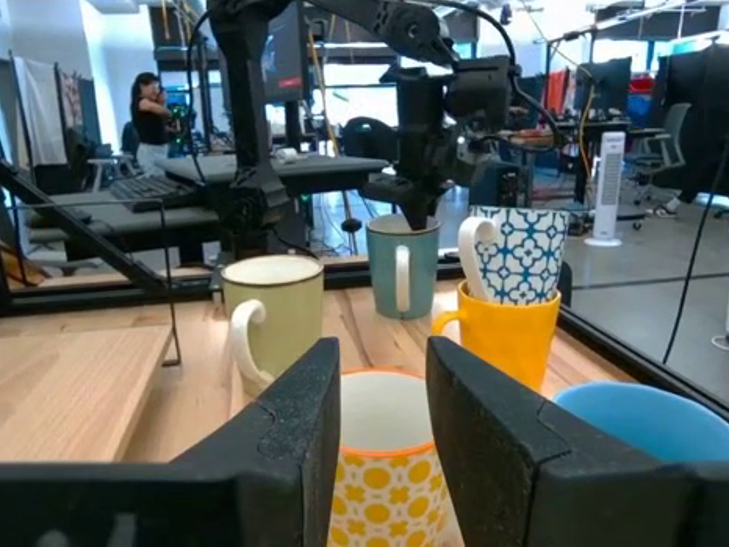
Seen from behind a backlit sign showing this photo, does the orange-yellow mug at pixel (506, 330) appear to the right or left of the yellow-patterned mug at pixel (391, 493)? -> left
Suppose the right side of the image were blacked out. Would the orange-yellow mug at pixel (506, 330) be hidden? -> yes
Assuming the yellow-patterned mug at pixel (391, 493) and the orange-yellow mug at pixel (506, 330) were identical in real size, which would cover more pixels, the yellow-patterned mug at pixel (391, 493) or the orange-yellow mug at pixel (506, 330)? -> the yellow-patterned mug
